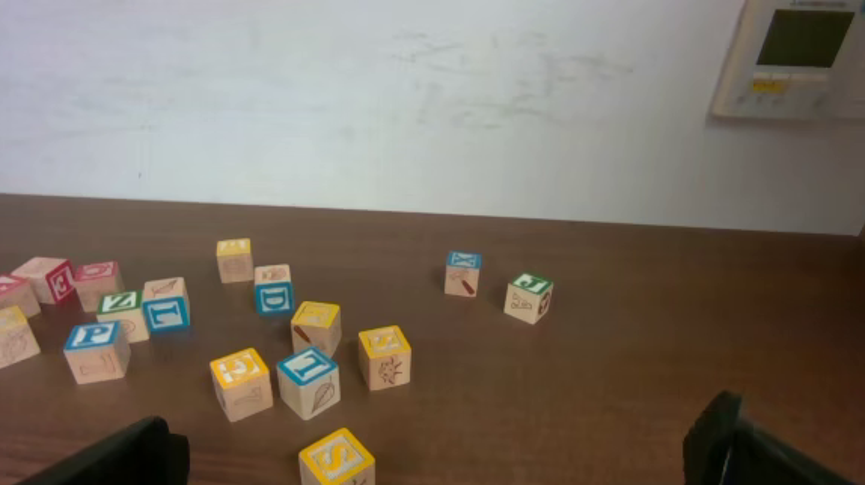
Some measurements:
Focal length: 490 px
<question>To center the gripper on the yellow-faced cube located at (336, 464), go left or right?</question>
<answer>left</answer>
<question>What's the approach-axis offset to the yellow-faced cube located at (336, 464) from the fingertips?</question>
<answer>4.6 in</answer>
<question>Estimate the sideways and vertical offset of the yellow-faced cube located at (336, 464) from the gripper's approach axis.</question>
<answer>left by 1.6 in, down by 5.0 in</answer>
